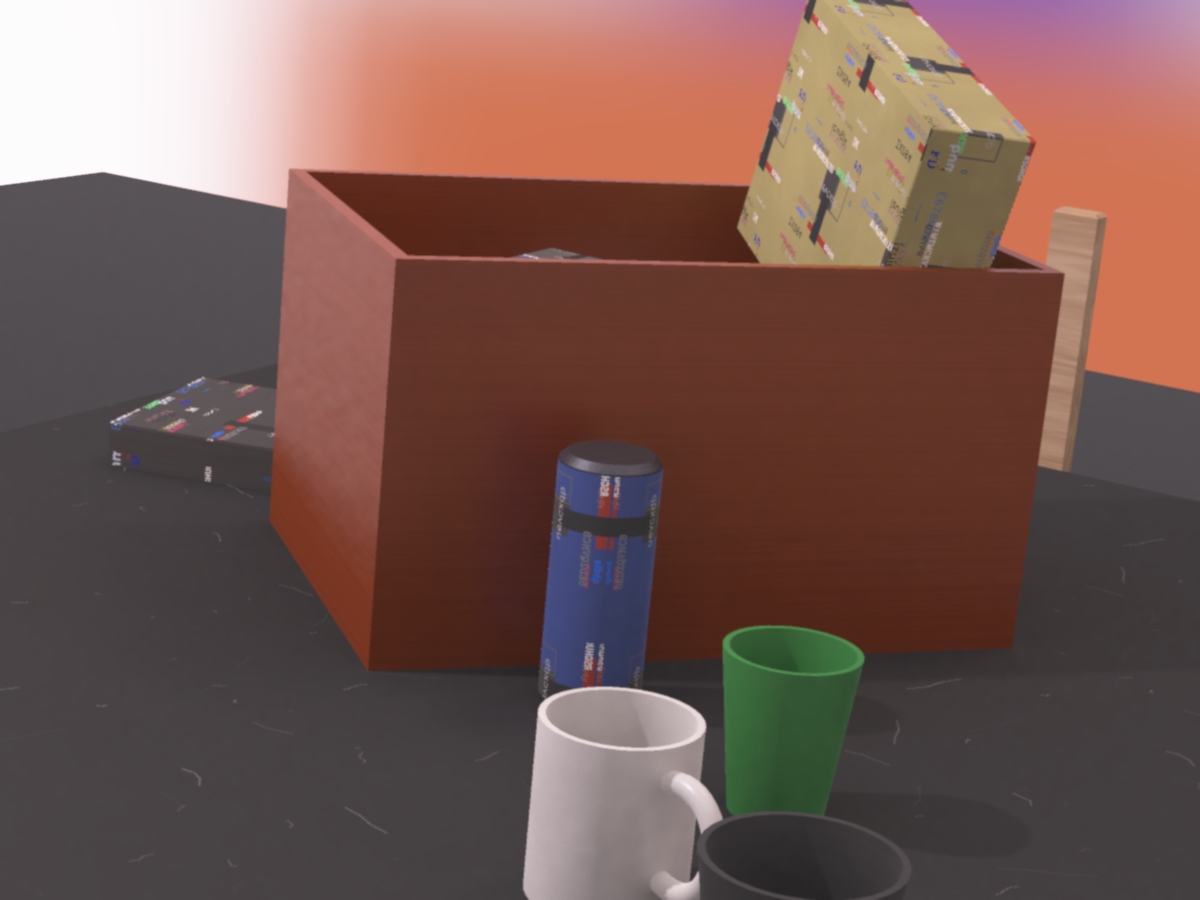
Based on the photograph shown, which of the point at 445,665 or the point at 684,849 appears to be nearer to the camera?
the point at 684,849

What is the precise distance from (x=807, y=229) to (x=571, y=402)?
22.4 cm

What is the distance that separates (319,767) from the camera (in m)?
1.155

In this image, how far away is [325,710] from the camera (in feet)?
4.016

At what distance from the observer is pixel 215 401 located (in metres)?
1.671

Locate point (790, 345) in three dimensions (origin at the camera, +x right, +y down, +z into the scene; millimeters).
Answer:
(102, -56, 1308)

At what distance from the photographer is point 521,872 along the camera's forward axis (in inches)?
41.88

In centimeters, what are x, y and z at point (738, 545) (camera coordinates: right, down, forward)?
(7.5, 5.2, 133.2)

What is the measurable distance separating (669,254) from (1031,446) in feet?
0.946

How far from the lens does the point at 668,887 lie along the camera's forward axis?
1.011 metres

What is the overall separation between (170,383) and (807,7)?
375.8 cm

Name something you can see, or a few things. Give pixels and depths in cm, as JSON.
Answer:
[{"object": "can", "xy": [600, 567], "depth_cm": 122.1}, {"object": "box", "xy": [882, 148], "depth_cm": 133.8}]

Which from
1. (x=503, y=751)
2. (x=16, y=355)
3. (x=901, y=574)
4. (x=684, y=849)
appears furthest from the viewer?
(x=16, y=355)

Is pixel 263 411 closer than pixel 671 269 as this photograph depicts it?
No

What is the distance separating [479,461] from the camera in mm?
1269

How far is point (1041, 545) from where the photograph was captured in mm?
1613

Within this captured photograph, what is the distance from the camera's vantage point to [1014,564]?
1393 mm

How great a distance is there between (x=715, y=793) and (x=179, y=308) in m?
4.717
